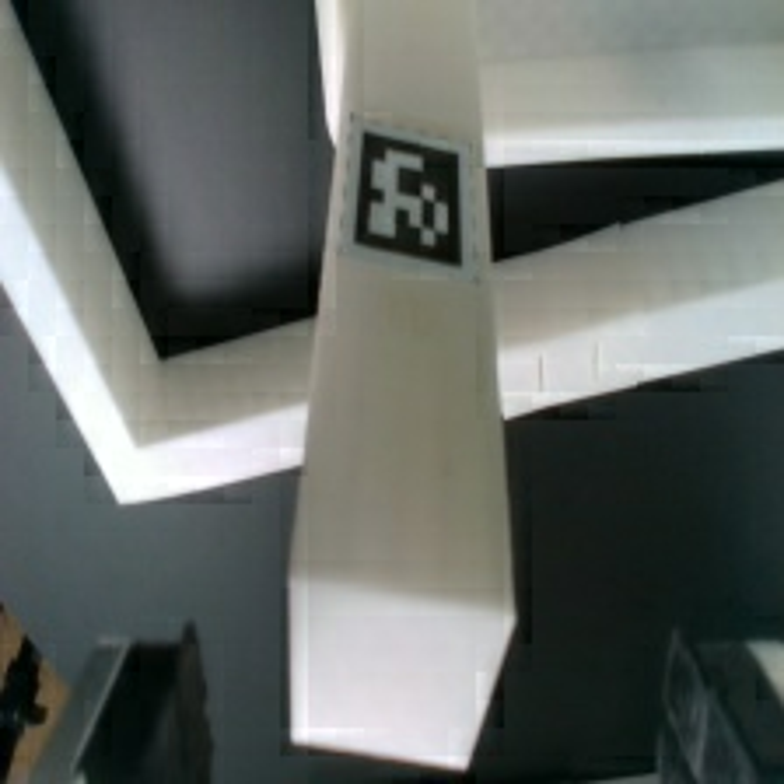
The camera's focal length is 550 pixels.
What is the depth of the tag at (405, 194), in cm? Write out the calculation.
True size ≈ 2.4 cm
Edge pixels: (349, 191), (472, 198)
Size in pixels = √((472 - 349)² + (198 - 191)²) = 123 px
Depth = focal length · true size / size in pixels = 550 · 2.4 / 123 = 10.7 cm
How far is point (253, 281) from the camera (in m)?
0.237
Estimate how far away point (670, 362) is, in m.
0.210
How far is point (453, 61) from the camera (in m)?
0.127
